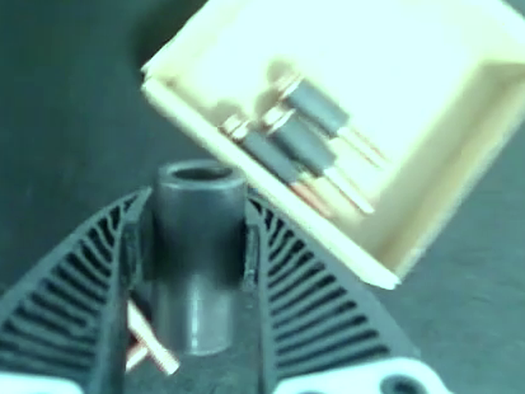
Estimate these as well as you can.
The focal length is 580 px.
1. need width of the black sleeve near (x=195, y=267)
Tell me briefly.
1.9cm
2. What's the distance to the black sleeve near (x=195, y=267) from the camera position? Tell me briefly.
Approximately 11.9cm.
